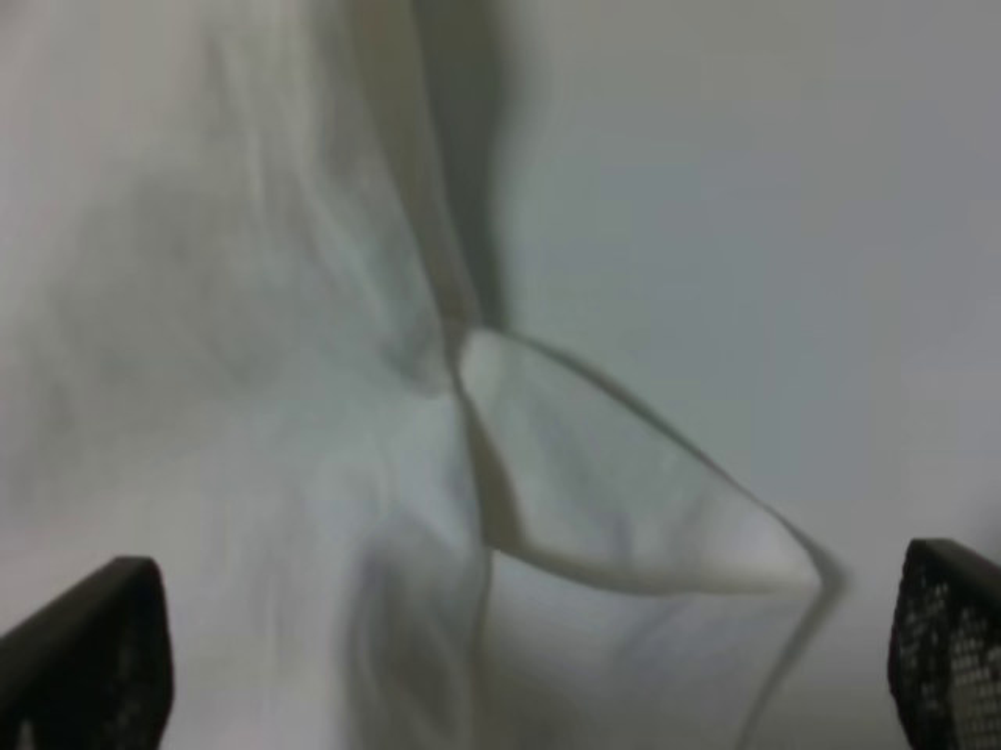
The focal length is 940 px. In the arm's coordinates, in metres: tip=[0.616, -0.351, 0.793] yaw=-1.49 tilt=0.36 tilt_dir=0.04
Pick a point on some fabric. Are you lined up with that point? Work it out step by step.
Fabric: at (236, 392)
Going straight down, the gripper lands at: (516, 532)
Error right in the image ≈ -0.053 m
Error up in the image ≈ 0.026 m
Image right, in the arm's axes = (cos(yaw), sin(yaw)) = (cos(-1.49), sin(-1.49)) = (0.081, -0.997)
Image up, in the arm's axes = (-sin(yaw), cos(yaw)) = (0.997, 0.081)
Move = error right · image right + error up · image up = -0.053 · (0.081, -0.997) + 0.026 · (0.997, 0.081) = (0.022, 0.055) m
New position = tip + move = (0.616, -0.351) + (0.022, 0.055) = (0.638, -0.296) m
Distance to move = √(0.022² + 0.055²) = 0.059 m
Lined up (within 0.02 m)? 0.059 ≥ 0.02, so no
